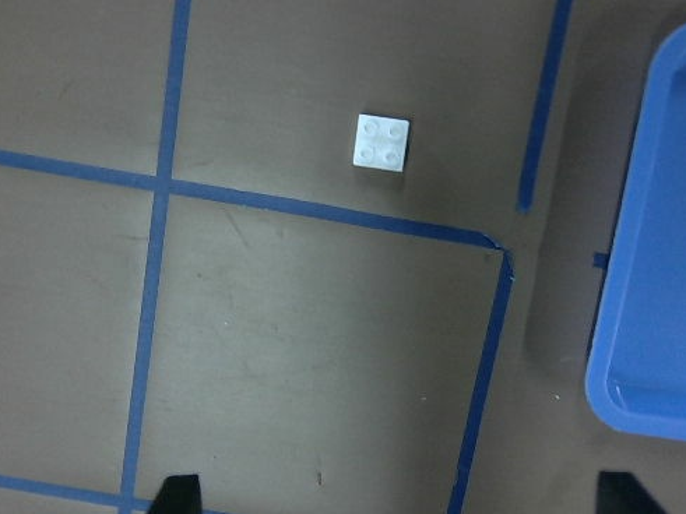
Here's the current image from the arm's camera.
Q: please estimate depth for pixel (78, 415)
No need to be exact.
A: 19 in
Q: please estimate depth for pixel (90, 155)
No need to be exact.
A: 17 in
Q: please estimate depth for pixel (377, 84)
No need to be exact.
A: 16 in
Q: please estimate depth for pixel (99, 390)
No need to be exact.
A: 18 in
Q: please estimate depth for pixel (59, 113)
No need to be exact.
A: 17 in
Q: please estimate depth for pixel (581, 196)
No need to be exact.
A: 17 in
